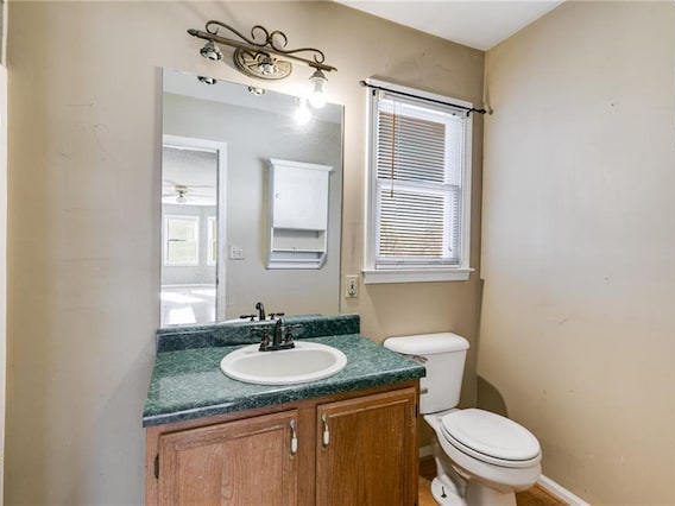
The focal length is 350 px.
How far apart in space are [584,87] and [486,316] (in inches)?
52.0

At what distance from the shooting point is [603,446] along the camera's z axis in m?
1.59

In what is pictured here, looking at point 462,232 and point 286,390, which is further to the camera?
point 462,232

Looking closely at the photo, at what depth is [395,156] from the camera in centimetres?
198

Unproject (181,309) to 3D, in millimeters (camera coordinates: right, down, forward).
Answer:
(-684, 247, 1519)

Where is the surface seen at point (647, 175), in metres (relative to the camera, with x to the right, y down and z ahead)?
(1.27, -0.32, 1.43)

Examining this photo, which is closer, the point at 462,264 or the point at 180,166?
the point at 180,166

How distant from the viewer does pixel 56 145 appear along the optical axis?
4.33ft

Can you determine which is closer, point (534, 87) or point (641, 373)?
point (641, 373)

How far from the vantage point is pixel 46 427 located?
131 centimetres

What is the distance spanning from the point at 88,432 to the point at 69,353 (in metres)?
0.33

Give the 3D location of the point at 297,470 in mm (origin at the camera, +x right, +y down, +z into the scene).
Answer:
(-131, 719, 1143)

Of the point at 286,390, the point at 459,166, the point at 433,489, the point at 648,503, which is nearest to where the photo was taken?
the point at 286,390

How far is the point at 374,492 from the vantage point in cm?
126

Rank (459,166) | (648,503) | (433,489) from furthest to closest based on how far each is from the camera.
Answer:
(459,166)
(433,489)
(648,503)

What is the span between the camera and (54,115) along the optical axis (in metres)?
1.31

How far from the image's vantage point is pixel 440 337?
197cm

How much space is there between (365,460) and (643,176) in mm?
1591

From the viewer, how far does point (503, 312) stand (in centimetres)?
206

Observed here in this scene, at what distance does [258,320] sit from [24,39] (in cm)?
139

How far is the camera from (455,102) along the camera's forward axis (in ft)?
6.84

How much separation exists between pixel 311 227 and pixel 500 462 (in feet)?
4.26

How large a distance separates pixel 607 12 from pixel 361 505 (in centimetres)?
230
